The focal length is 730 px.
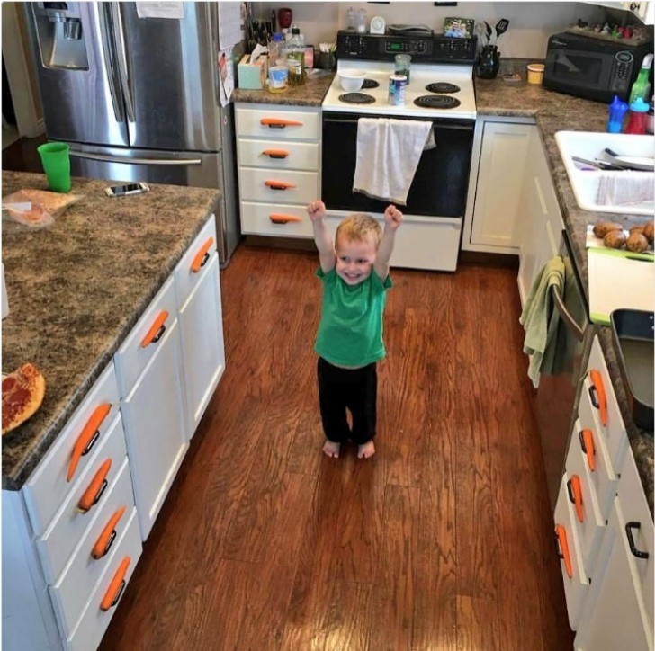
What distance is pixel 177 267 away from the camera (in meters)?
2.11

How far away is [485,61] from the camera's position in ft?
12.1

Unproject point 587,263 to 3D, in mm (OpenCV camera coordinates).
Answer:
(721, -171, 2041)

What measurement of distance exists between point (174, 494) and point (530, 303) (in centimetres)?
133

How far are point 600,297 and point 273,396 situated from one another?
54.9 inches

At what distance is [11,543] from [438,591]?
121 centimetres

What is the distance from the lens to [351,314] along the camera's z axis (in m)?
2.19

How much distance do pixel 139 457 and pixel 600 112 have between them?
2546mm

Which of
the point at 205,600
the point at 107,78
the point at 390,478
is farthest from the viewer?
the point at 107,78

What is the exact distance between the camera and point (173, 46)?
3.22m

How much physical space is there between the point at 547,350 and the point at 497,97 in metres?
1.58

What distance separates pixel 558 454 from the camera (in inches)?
87.9

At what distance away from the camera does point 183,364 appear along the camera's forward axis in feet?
7.49

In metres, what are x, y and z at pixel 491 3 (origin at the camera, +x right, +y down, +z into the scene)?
(0.84, -1.65, 3.76)

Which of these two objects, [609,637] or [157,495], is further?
[157,495]

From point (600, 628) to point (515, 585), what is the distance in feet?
1.64

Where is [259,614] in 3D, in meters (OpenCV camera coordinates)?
(-0.19, 0.81, 2.04)

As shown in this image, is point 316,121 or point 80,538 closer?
point 80,538

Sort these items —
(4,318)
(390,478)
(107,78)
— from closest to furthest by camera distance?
(4,318)
(390,478)
(107,78)

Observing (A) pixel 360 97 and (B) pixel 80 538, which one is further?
(A) pixel 360 97

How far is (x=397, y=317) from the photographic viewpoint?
3.41m

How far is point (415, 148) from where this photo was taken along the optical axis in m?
3.35

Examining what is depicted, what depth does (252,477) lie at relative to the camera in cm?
250
